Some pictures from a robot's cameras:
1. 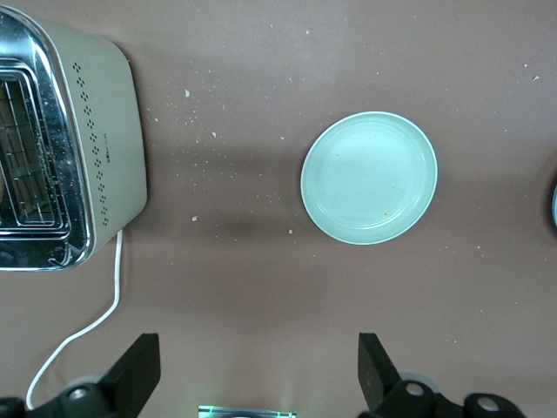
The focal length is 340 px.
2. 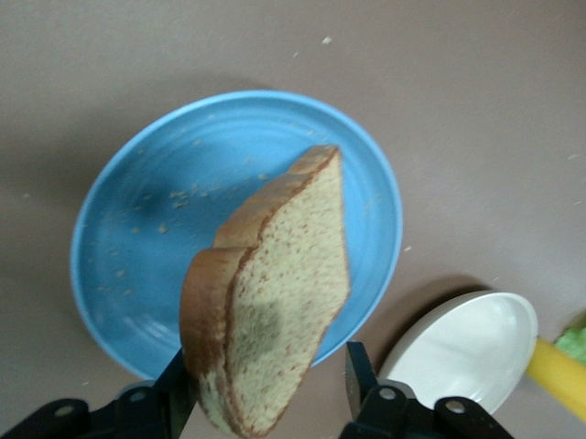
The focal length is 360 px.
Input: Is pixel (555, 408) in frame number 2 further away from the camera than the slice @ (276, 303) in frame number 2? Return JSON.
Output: {"answer": true}
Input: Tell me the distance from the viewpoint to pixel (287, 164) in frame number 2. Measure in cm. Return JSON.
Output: {"answer_cm": 22.1}
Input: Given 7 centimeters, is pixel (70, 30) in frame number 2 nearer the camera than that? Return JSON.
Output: {"answer": false}
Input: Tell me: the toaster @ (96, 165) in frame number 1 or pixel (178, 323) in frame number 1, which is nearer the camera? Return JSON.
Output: {"answer": "toaster @ (96, 165) in frame number 1"}
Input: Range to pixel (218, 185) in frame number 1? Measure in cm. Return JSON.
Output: {"answer_cm": 51.1}
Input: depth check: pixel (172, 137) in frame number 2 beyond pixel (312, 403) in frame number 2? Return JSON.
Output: {"answer": false}
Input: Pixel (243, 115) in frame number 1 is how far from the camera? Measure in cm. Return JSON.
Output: {"answer_cm": 47.7}
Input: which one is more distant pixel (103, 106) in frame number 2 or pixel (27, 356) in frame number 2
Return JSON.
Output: {"answer": "pixel (27, 356) in frame number 2"}
